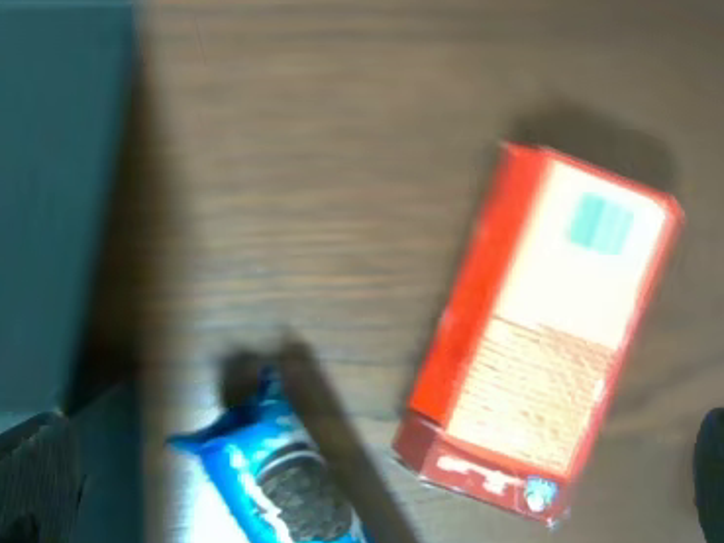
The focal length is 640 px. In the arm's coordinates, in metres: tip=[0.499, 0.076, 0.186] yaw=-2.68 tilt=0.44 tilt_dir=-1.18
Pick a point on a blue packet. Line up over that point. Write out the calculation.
Blue packet: at (258, 453)
Where the gripper would land: (365, 311)
Offset right in the image ~ -0.043 m
Offset up in the image ~ -0.052 m
Image right, in the arm's axes = (cos(yaw), sin(yaw)) = (cos(-2.68), sin(-2.68)) = (-0.895, -0.445)
Image up, in the arm's axes = (-sin(yaw), cos(yaw)) = (0.445, -0.895)
Move = offset right * image right + offset up * image up = -0.043 * (-0.895, -0.445) + (-0.052) * (0.445, -0.895) = (0.015, 0.066) m
Target = tip + move = (0.499, 0.076) + (0.015, 0.066) = (0.514, 0.142) m
Distance to move = sqrt(0.015**2 + 0.066**2) = 0.068 m
Lined up before moving (within 0.02 m)? 0.068 >= 0.02, so no
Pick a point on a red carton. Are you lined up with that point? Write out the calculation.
Red carton: at (575, 230)
Where the gripper would land: (365, 311)
Offset right in the image ~ 0.083 m
Offset up in the image ~ 0.036 m
Image right, in the arm's axes = (cos(yaw), sin(yaw)) = (cos(-2.68), sin(-2.68)) = (-0.895, -0.445)
Image up, in the arm's axes = (-sin(yaw), cos(yaw)) = (0.445, -0.895)
Move = offset right * image right + offset up * image up = 0.083 * (-0.895, -0.445) + 0.036 * (0.445, -0.895) = (-0.058, -0.069) m
Target = tip + move = (0.499, 0.076) + (-0.058, -0.069) = (0.441, 0.007) m
Distance to move = sqrt((-0.058)**2 + (-0.069)**2) = 0.090 m
Lined up (within 0.02 m)? 0.090 >= 0.02, so no
